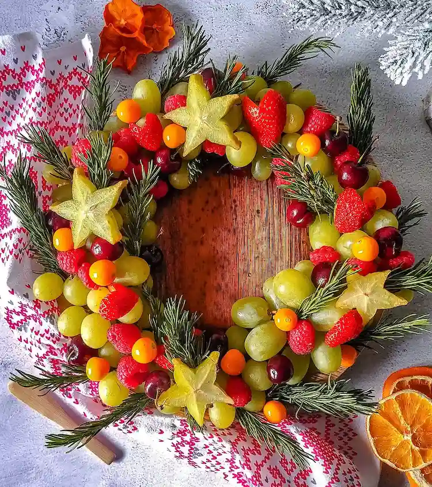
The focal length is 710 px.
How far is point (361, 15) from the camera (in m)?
0.467
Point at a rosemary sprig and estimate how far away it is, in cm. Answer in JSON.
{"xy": [326, 398], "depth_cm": 50.3}
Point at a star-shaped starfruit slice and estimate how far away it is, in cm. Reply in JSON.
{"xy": [204, 117], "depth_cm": 51.0}
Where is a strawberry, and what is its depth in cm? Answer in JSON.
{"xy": [265, 117], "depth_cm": 51.9}
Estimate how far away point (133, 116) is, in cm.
53.5
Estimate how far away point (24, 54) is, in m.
0.585
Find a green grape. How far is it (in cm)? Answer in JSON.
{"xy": [265, 341], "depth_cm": 51.8}
